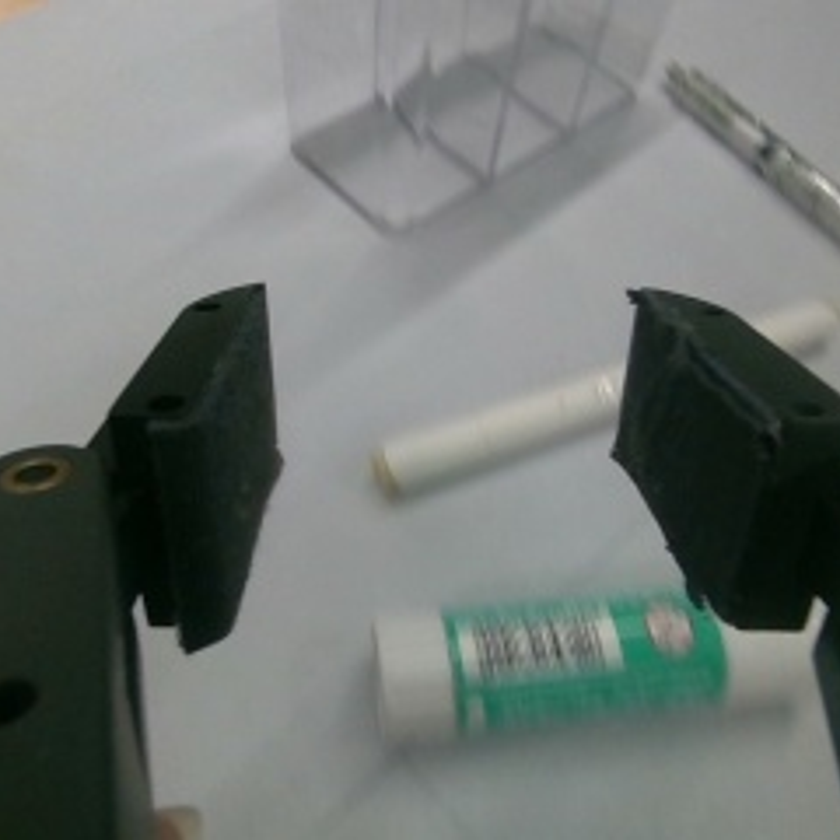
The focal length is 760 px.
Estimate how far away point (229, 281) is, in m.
0.229
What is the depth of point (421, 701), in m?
0.150
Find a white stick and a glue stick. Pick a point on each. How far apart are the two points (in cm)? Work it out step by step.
White stick: at (442, 453), depth ≈ 19.2 cm
Glue stick: at (505, 666), depth ≈ 15.0 cm
Offset in the image plane ≈ 4.2 cm
Depth offset = 19.2 - 15.0 = 4.2 cm
Straight-line distance = √(offset in the image plane² + depth offset²) = √(4.2² + 4.2²) = 5.9 cm
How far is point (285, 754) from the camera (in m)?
0.162
